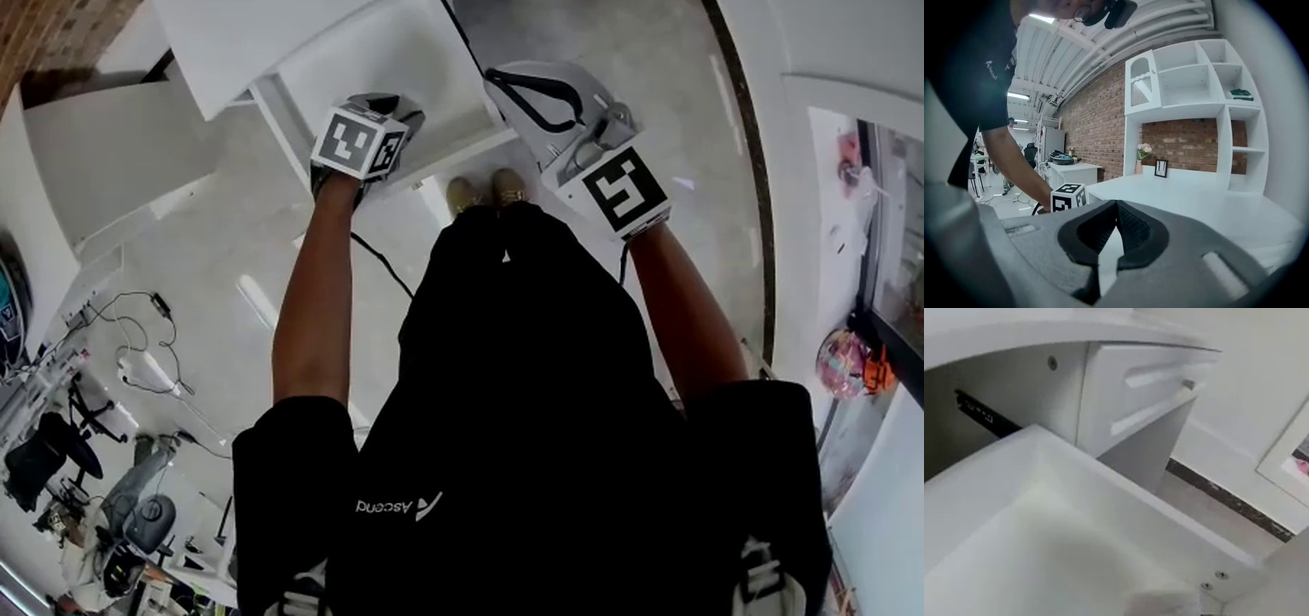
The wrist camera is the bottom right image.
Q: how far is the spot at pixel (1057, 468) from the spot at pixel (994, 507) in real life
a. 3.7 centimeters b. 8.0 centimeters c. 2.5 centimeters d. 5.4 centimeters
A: b
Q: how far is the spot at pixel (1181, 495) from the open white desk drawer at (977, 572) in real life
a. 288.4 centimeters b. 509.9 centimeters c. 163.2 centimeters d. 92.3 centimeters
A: d
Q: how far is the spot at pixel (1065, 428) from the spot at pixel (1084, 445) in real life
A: 2.7 centimeters
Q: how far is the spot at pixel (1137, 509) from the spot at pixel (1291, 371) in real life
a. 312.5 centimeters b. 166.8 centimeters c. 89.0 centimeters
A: c
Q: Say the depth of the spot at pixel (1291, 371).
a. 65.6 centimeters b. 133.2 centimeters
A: a
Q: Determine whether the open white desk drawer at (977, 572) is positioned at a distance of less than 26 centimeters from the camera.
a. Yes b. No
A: a
